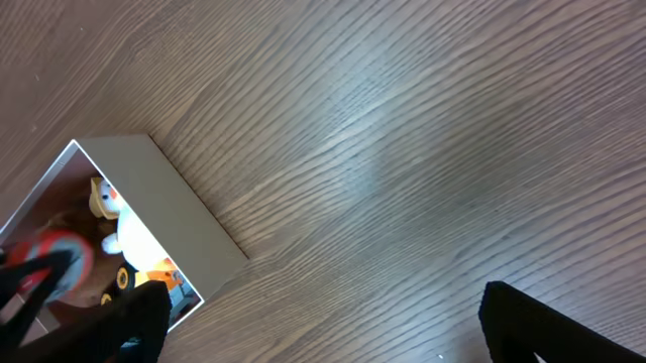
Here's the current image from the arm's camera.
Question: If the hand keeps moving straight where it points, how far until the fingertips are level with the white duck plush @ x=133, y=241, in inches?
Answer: About 7.8 in.

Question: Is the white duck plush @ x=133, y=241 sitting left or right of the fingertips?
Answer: Should be left.

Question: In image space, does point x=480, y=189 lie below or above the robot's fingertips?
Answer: In the photo, point x=480, y=189 is above the robot's fingertips.

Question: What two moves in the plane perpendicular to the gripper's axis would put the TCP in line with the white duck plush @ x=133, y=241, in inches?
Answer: Shift 7.4 in to the left and 4.8 in down.

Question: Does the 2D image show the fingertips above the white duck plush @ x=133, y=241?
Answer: No.

